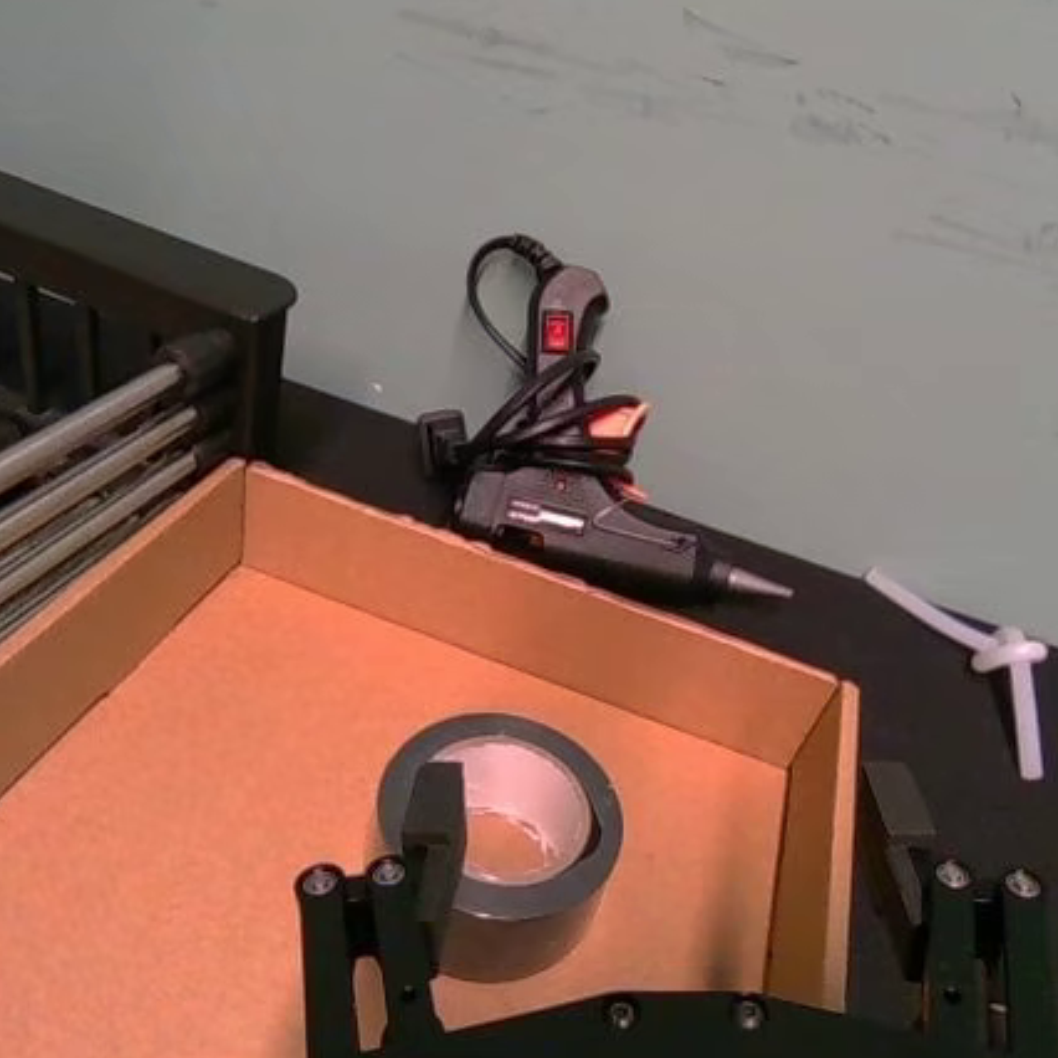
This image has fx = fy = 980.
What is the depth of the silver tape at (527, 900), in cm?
23.7
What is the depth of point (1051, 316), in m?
0.328
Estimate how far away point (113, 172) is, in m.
0.399
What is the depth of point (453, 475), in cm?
36.2
